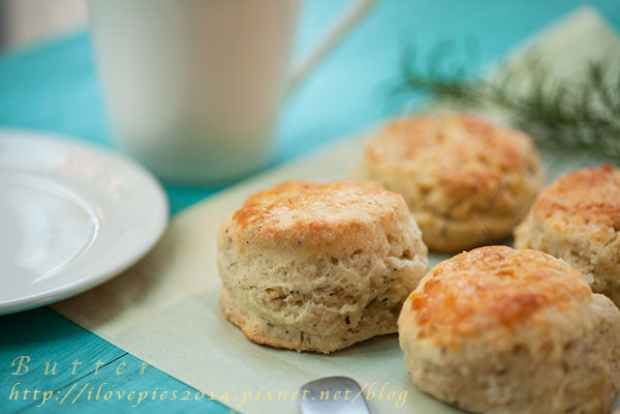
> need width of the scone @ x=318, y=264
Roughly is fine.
2 inches
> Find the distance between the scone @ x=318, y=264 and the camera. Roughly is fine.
12 inches
